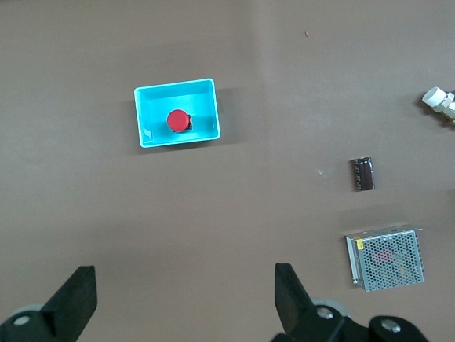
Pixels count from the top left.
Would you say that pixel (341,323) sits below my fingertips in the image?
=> Yes.
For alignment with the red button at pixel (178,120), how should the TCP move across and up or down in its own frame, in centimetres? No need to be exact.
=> 4cm to the left, then 9cm up.
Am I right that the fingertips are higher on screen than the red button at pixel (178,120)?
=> No.
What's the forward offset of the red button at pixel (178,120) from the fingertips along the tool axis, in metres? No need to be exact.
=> 0.38m.
